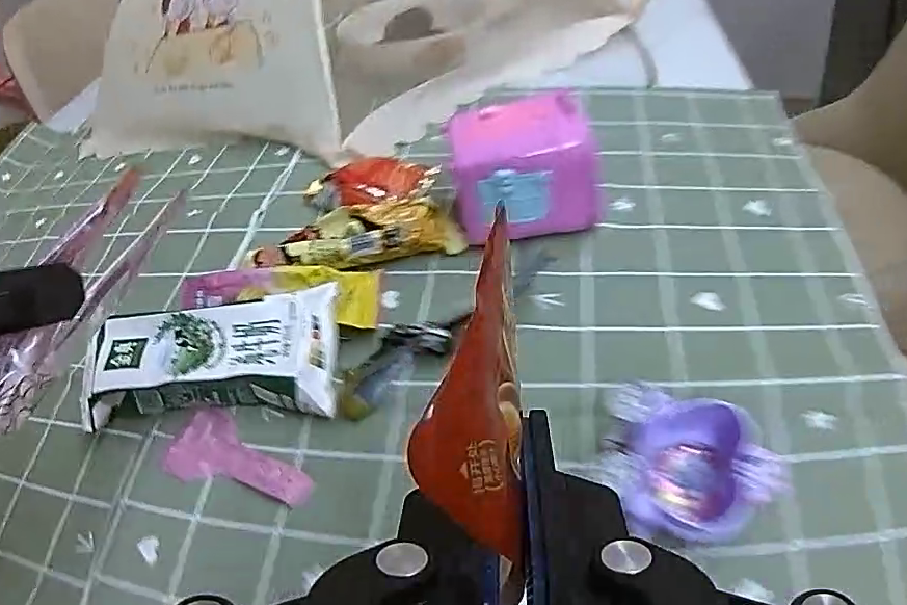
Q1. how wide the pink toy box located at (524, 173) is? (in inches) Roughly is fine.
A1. 4 in

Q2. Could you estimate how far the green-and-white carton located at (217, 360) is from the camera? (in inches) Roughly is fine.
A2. 13 in

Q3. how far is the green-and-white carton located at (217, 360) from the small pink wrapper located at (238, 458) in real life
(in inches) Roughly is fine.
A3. 2 in

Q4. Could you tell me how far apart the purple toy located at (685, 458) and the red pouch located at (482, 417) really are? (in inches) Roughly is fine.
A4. 8 in

